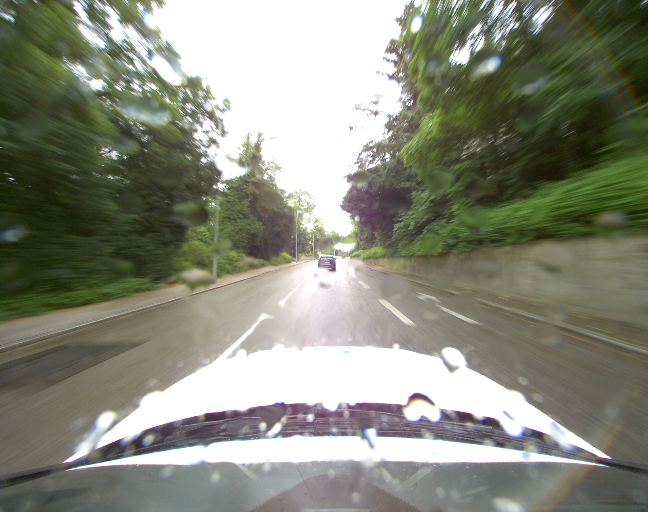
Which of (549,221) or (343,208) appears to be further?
(343,208)

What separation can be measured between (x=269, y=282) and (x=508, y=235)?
471 inches

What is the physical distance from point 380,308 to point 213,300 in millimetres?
6140

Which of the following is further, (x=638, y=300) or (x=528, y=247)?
(x=528, y=247)

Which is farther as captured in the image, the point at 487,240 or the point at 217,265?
the point at 217,265

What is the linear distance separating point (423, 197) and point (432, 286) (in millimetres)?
7121

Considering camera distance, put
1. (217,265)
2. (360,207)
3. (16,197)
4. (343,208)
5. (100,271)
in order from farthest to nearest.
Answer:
(343,208) → (360,207) → (217,265) → (100,271) → (16,197)

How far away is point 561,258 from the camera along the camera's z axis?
6479 millimetres

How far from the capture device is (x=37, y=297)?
693 cm

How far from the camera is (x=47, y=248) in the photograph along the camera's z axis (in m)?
6.95

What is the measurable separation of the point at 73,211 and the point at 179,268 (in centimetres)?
722

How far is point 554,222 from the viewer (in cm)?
657

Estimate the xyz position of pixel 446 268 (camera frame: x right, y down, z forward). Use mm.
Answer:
(6290, 750, 12882)

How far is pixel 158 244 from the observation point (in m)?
11.5

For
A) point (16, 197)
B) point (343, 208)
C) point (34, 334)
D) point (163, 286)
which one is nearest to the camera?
point (34, 334)

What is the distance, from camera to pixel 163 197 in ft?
36.5

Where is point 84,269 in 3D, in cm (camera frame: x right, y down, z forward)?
(-815, 51, 809)

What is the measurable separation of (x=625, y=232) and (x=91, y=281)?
48.8ft

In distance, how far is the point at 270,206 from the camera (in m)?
29.3

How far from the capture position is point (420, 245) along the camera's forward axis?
16.3 m

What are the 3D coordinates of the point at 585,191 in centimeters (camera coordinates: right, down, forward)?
(594, -144, 560)

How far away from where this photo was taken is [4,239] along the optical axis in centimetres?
589

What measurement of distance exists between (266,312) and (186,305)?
3.34m
